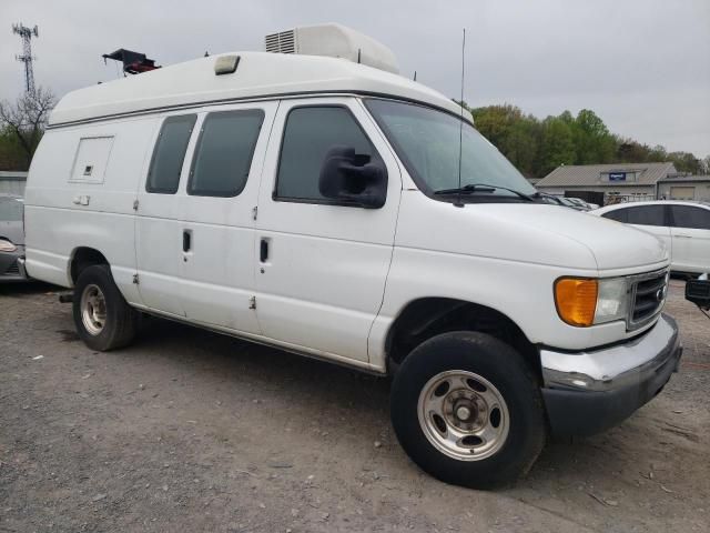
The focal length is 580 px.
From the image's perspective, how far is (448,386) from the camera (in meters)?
3.26

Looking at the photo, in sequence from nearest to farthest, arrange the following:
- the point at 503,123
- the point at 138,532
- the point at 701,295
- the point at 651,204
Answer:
1. the point at 138,532
2. the point at 701,295
3. the point at 651,204
4. the point at 503,123

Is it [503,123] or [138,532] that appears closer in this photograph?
[138,532]

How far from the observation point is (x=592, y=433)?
2916 millimetres

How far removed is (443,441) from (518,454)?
0.44 metres

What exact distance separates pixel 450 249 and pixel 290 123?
1536mm

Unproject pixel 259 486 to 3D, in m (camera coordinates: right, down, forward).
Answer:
(-0.53, 1.22, 3.22)

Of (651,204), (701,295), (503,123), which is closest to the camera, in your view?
(701,295)

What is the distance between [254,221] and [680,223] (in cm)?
967

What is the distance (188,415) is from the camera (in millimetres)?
4141

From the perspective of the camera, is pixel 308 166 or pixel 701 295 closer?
pixel 308 166

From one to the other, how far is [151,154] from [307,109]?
1.71 m

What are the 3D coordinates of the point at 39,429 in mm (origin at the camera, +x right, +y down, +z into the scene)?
(-2093, 1078, 3848)

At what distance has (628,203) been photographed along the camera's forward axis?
37.5ft

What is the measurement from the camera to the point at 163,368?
515 centimetres

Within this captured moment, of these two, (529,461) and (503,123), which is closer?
(529,461)

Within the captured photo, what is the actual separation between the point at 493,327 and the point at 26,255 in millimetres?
5220

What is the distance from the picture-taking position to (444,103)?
4395 mm

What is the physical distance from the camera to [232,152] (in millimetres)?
4254

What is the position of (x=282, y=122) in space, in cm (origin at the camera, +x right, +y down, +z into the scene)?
(-50, -99, 399)

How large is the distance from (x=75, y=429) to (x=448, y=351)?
2.54 meters

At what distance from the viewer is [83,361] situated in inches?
208

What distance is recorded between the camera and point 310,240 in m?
3.70
